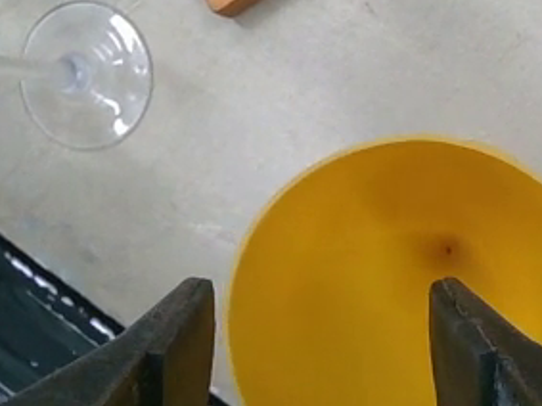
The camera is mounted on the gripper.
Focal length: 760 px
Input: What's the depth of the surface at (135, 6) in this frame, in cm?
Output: 34.4
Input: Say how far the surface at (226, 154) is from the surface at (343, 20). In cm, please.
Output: 7.7
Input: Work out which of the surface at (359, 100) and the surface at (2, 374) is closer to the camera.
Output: surface at (359, 100)
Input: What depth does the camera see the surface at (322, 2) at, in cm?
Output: 31.7
